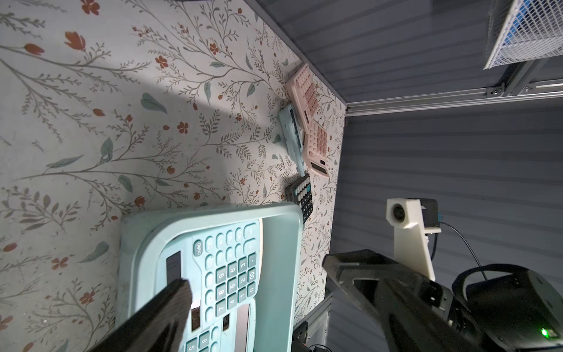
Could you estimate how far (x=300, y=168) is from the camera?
20.63 inches

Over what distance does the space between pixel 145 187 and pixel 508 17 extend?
46.8 cm

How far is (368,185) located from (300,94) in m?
0.47

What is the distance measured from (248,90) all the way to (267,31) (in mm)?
130

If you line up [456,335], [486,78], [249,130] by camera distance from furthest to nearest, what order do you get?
[486,78]
[249,130]
[456,335]

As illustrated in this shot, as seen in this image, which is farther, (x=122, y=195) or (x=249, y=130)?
(x=249, y=130)

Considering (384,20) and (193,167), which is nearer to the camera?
(193,167)

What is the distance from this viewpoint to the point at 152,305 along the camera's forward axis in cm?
7.5

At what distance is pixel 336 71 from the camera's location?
602 mm

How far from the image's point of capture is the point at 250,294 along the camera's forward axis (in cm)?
30.1

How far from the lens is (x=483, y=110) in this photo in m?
0.59

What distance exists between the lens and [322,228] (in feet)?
2.25

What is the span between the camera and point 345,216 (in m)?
0.81

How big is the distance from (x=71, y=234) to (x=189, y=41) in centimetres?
26.7

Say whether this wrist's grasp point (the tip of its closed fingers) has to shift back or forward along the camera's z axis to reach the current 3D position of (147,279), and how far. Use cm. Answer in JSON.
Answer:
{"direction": "forward", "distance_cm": 4.4}

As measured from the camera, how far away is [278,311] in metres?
0.30

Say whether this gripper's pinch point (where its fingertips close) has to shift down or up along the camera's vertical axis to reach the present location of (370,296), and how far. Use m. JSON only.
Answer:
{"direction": "down", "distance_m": 0.063}

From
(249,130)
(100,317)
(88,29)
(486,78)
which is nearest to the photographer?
(88,29)

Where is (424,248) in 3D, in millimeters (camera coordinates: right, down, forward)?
(156, 74, 215)

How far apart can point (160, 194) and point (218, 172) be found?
0.311ft

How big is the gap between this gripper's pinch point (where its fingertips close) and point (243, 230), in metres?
0.20

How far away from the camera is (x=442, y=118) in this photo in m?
0.65

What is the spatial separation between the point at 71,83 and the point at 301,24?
424 millimetres

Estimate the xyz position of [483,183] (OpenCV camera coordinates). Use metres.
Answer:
(0.596, 0.021, 0.581)

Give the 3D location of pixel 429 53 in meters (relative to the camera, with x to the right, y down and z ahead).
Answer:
(0.356, -0.275, 0.474)

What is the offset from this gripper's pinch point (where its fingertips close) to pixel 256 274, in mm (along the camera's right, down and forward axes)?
(-38, 94, 212)

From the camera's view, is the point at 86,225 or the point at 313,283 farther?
the point at 313,283
